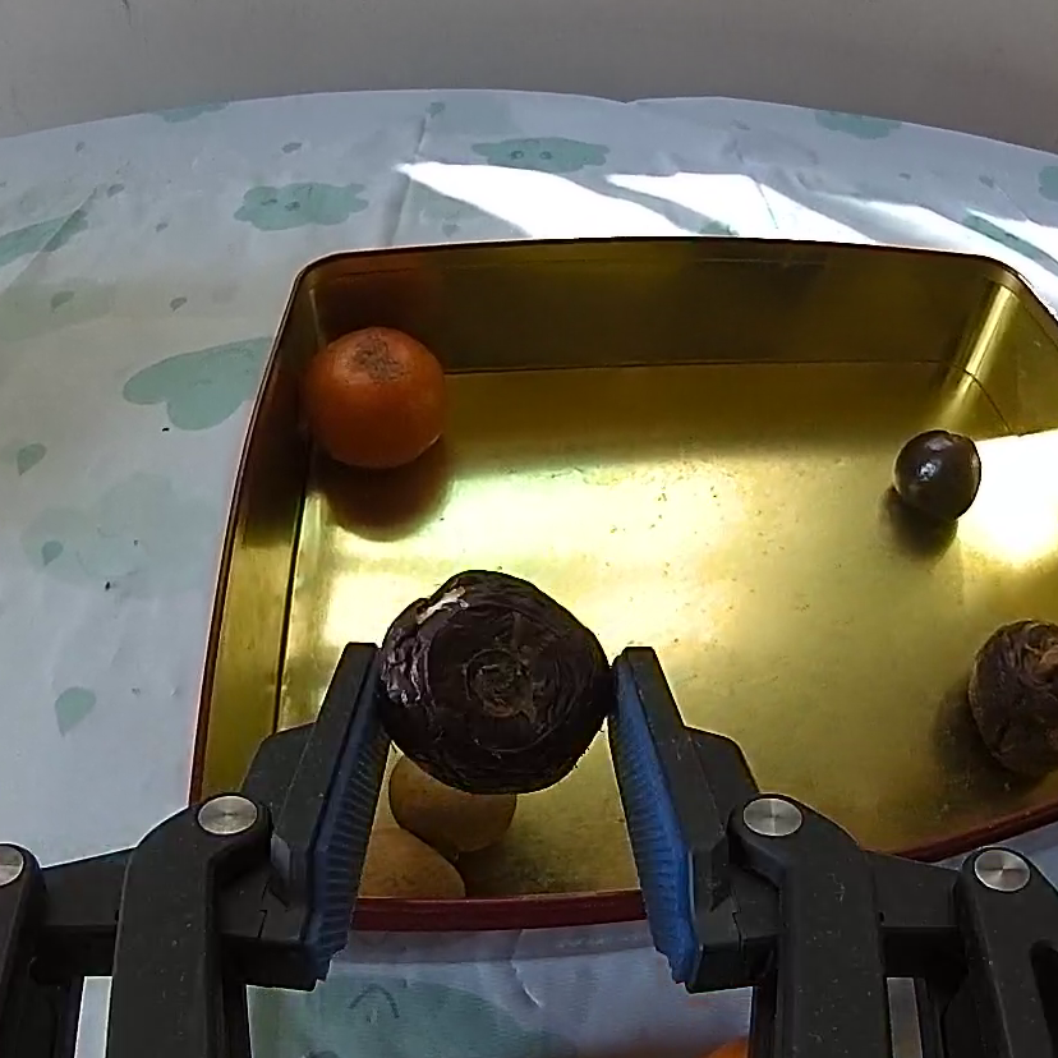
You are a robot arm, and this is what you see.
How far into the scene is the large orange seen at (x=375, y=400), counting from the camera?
21.0 cm
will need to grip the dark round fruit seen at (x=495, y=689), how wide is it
3.4 cm
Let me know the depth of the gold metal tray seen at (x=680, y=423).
24.0 cm
